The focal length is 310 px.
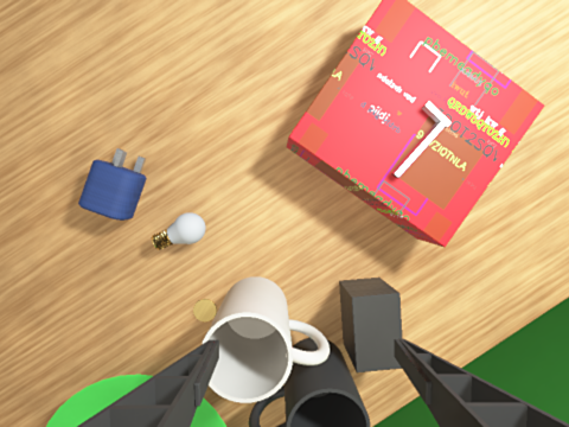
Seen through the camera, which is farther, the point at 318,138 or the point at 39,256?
the point at 39,256

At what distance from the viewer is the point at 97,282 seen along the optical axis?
32.5 centimetres

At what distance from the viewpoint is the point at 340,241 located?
33.0 cm

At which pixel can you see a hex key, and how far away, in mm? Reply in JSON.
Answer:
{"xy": [424, 140], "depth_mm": 262}

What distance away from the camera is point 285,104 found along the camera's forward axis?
32.1cm

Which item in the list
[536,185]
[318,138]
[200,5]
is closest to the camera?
[318,138]

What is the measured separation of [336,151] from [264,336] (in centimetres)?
20.5

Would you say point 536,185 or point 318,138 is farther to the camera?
point 536,185

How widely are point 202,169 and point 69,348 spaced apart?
23.4cm

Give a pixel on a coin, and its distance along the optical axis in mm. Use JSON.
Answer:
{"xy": [205, 310], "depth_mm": 328}

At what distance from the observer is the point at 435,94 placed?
26.8 centimetres

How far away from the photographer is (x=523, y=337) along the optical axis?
2.436ft

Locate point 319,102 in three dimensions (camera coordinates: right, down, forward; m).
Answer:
(0.030, -0.095, 0.265)

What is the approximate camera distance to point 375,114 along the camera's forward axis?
267 millimetres

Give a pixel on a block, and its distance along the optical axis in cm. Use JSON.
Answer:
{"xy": [370, 323], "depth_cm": 27.8}

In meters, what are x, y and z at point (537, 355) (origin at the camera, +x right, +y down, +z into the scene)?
(0.560, 0.313, 0.682)

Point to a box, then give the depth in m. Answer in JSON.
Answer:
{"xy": [394, 120], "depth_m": 0.268}

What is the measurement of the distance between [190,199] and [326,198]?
0.142 m

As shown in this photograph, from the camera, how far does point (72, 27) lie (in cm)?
31.0

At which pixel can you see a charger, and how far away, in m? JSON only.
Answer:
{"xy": [113, 187], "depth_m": 0.285}

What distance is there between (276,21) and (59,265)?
0.335 meters

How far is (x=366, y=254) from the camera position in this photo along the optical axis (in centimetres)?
33.2

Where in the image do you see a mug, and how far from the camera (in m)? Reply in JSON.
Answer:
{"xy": [257, 342], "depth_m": 0.321}
